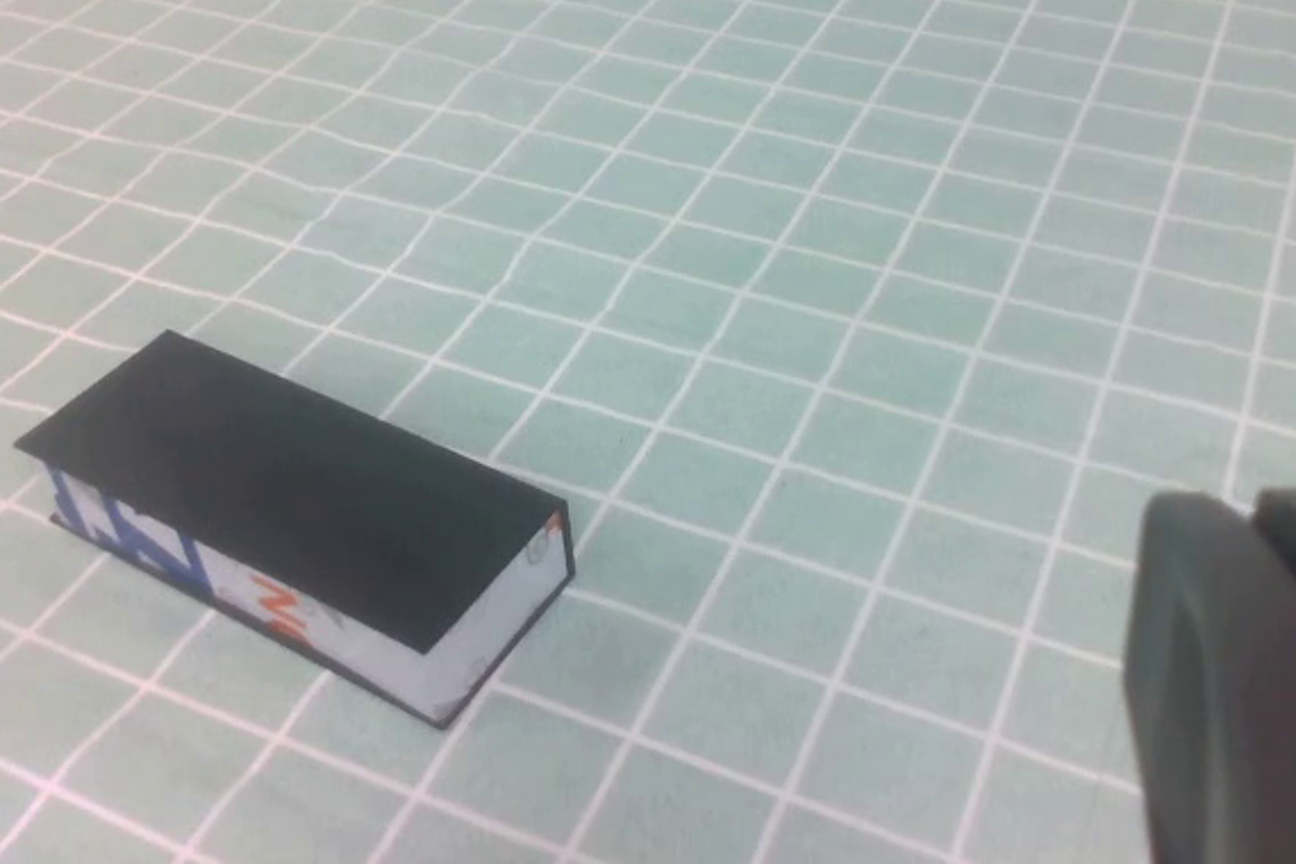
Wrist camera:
How wide is the case where the fingers would close on it, in inches?

2.9

Figure out the length of the case. Report lengths in inches.

6.6

Estimate the distance between the camera and the case. Report lengths in inches.

16.4

